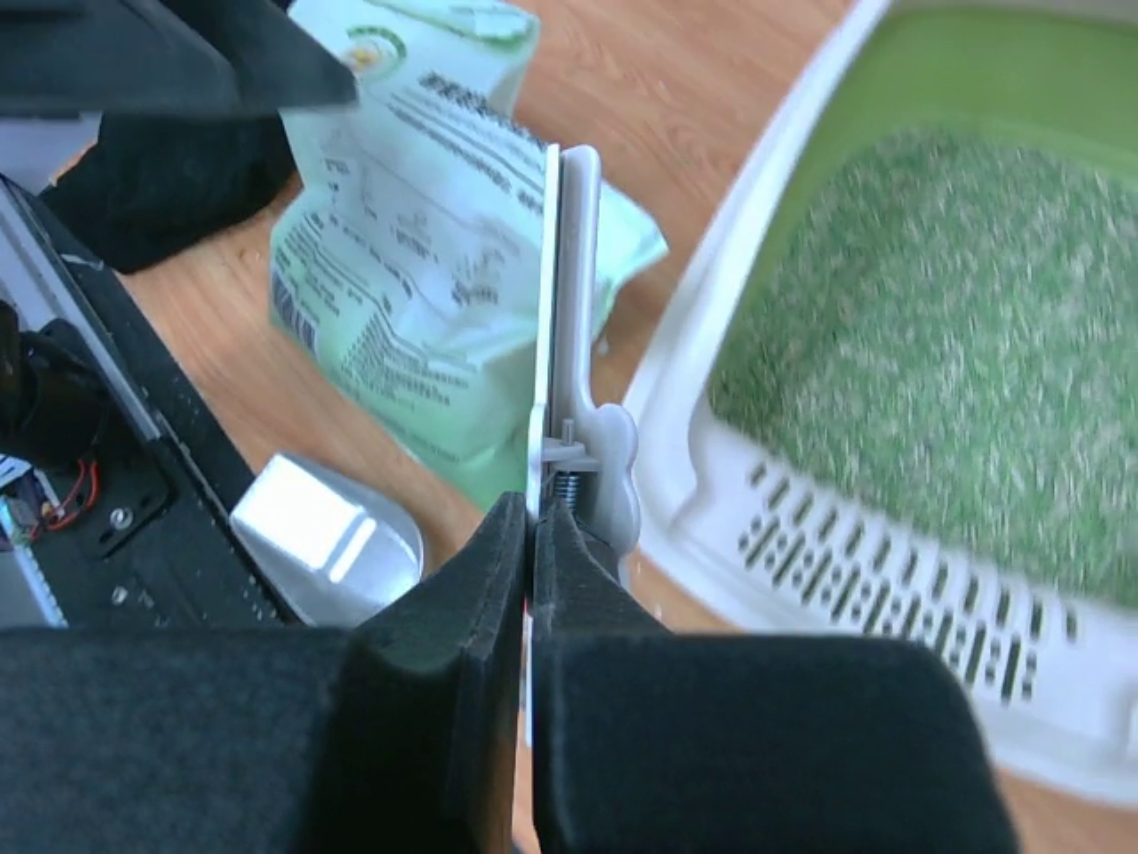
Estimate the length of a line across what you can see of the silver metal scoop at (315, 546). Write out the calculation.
Real size ≈ 7.9 cm
Endpoints: (272, 585), (375, 492)
Size in pixels = √((375 − 272)² + (585 − 492)²) = 139 px
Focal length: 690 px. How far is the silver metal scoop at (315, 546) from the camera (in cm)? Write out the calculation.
Distance = focal length × real size / size in pixels = 690 × 7.9 / 139 = 39.2 cm
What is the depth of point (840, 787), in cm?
2.9
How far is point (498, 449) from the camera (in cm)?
37.1
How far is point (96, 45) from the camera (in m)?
0.168
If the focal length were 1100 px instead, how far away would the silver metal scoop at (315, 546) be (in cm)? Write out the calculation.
Distance = focal length × real size / size in pixels = 1100 × 7.9 / 139 = 62.5 cm
